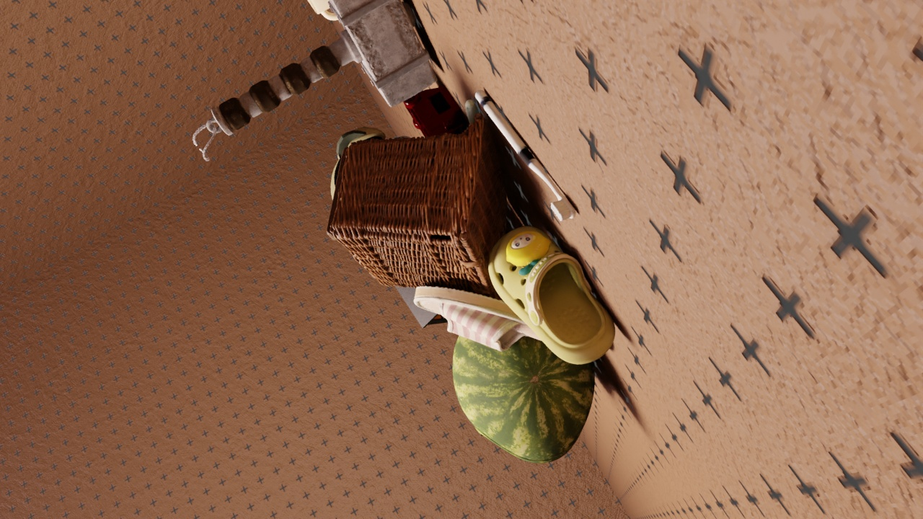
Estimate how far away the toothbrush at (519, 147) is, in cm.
64.5
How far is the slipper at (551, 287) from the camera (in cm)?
73.4
